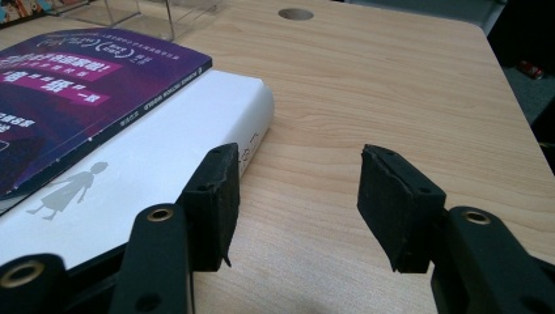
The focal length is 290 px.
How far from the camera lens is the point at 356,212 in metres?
0.167

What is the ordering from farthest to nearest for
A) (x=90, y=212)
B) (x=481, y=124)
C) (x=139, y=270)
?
(x=481, y=124) > (x=90, y=212) > (x=139, y=270)

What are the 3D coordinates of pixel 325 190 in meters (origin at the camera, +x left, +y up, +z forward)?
(-0.030, -0.021, 0.178)

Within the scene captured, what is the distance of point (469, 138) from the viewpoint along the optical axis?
0.729 ft

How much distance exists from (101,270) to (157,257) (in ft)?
0.063

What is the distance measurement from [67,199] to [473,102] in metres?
0.309

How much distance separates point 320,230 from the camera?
0.516 feet

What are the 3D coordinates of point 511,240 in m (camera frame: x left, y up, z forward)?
(-0.050, -0.018, 0.060)

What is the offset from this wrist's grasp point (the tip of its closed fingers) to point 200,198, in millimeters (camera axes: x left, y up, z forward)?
(28, -4, -41)

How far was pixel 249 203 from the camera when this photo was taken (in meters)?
0.168

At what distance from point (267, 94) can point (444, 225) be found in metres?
0.141

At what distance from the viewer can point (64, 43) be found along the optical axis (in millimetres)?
206

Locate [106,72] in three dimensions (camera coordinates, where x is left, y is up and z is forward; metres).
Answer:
(0.105, 0.052, 0.175)

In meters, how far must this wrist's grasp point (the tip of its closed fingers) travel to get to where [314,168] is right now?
0.080

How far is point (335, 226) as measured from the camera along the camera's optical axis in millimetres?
160

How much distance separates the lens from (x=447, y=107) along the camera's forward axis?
0.820 ft

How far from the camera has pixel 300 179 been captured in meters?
0.182

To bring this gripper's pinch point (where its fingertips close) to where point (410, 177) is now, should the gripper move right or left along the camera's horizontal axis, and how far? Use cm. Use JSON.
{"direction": "right", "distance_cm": 2.9}

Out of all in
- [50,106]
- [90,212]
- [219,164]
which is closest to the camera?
[219,164]

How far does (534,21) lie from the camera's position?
5.251ft

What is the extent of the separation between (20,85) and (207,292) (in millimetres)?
156

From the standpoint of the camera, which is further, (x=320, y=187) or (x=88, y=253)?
(x=320, y=187)

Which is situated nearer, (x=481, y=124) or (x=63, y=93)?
(x=63, y=93)

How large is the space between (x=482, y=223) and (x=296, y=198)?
0.113 m

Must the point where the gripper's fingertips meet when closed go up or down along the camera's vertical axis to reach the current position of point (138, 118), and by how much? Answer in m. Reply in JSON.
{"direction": "up", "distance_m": 0.028}

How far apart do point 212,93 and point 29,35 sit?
28.0 centimetres

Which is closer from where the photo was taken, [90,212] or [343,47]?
[90,212]
